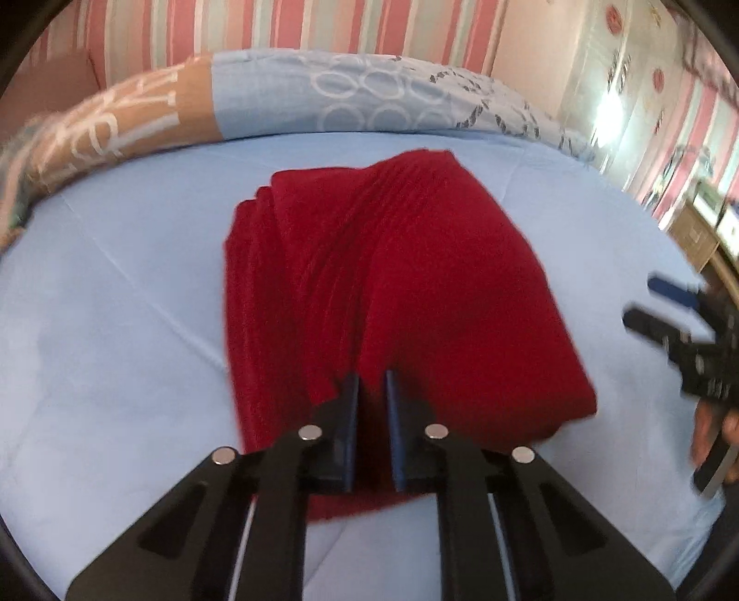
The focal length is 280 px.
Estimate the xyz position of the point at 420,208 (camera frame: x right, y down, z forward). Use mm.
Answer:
(33, -63, 179)

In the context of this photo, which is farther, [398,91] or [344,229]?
[398,91]

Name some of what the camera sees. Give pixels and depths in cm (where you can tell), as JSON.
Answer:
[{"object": "red knitted garment", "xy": [396, 287], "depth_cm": 14.6}, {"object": "blue bed sheet", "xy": [115, 301]}]

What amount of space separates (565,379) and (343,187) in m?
0.190

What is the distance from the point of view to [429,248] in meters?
0.159

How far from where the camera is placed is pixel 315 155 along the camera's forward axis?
1.318 feet

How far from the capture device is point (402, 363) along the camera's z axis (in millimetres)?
129

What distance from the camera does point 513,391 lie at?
0.404 feet

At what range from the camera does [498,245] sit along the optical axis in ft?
0.522

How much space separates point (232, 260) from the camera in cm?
20.3

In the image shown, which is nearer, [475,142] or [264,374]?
[264,374]

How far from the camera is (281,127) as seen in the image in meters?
0.448

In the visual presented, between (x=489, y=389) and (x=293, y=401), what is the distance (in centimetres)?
9.7

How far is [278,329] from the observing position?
15.2 cm

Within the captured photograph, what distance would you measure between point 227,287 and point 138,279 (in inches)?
4.90

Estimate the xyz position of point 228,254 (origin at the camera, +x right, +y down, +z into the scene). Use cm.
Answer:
(-11.5, -4.0, 20.9)

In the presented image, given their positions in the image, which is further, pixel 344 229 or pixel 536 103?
pixel 536 103

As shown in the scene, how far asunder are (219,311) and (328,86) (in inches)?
19.01
